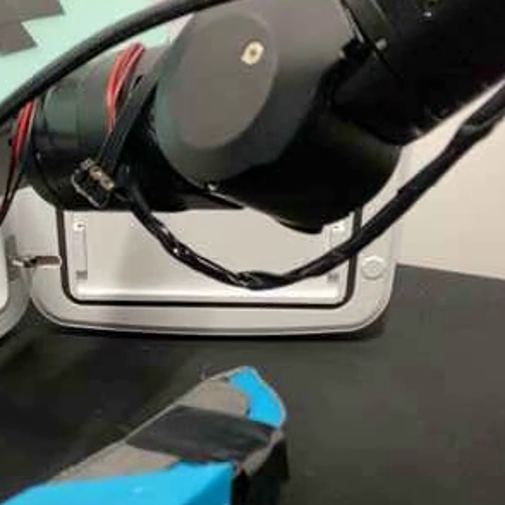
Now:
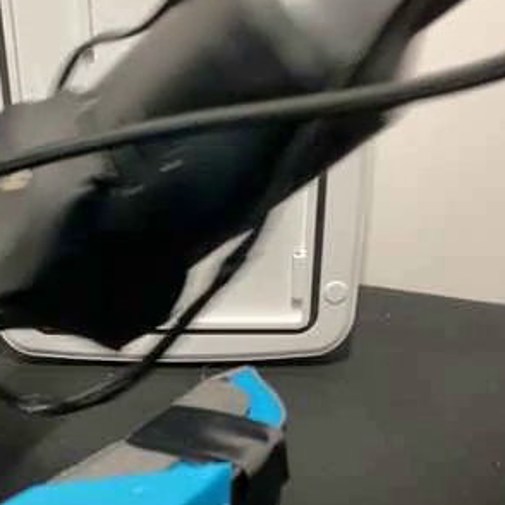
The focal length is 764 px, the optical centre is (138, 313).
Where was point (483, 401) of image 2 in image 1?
out of view
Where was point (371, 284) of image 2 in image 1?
[403, 262]
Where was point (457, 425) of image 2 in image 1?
[494, 402]
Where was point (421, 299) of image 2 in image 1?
[454, 278]
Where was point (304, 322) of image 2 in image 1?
[339, 297]
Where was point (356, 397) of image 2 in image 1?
[390, 373]
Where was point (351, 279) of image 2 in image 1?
[389, 255]
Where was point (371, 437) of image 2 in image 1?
[407, 412]
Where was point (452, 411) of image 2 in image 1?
[488, 388]
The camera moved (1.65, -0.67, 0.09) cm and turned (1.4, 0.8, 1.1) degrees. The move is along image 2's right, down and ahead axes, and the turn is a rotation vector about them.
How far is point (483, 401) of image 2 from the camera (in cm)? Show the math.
Same point in image 1: out of view, so can't triangulate
Depth by eye: about 50.6 cm
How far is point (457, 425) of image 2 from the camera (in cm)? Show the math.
Same point in image 1: (494, 402)
Lens distortion: too large to triangulate
Depth by eye: about 48.2 cm
